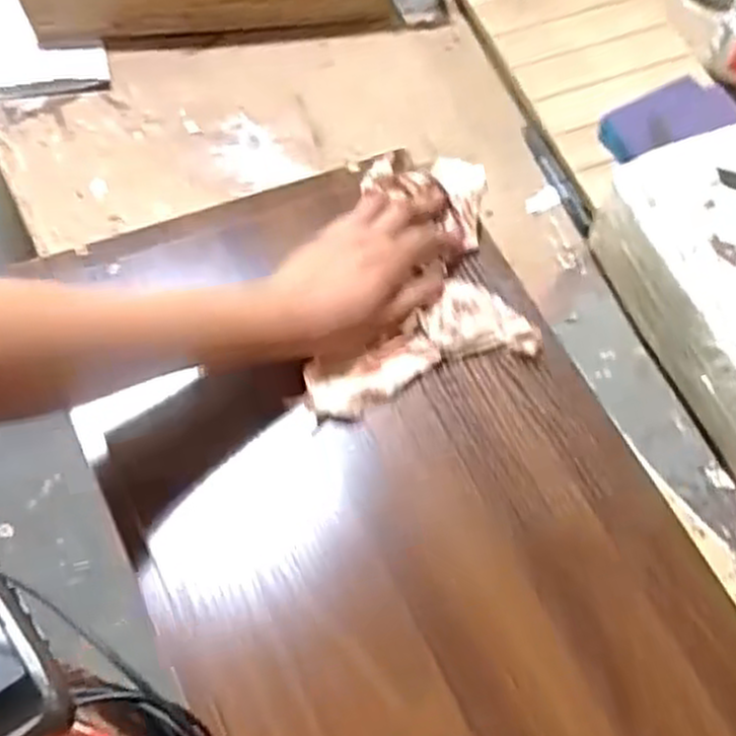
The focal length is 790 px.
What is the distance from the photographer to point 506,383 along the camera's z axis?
589mm

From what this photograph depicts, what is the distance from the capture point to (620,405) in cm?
66.0

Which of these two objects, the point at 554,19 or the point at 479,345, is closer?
the point at 479,345

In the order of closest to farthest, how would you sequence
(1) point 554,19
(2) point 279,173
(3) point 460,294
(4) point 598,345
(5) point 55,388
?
(5) point 55,388
(3) point 460,294
(4) point 598,345
(2) point 279,173
(1) point 554,19

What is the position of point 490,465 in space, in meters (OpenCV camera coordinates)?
(0.090, 0.072, 0.566)

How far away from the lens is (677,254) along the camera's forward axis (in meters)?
0.61

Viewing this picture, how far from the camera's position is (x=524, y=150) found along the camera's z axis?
0.79 metres

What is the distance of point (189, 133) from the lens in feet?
2.71

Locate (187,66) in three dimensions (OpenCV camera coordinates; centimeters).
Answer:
(-18.0, -30.3, 88.0)

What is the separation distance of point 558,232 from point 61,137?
0.48 m

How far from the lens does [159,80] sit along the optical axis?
2.852 feet

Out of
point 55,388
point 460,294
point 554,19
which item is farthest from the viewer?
point 554,19

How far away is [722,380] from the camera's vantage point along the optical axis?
1.909ft

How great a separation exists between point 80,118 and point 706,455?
0.66m

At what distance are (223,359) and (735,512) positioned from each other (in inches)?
16.70

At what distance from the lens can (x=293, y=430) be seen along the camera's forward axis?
561 mm

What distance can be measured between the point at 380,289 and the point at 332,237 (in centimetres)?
6.2

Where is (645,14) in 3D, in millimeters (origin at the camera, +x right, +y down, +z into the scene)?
(294, -367, 853)

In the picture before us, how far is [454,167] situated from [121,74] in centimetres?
39.5

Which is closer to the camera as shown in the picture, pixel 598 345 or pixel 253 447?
pixel 253 447

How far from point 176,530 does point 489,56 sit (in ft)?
1.94

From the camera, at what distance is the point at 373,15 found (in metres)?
0.89
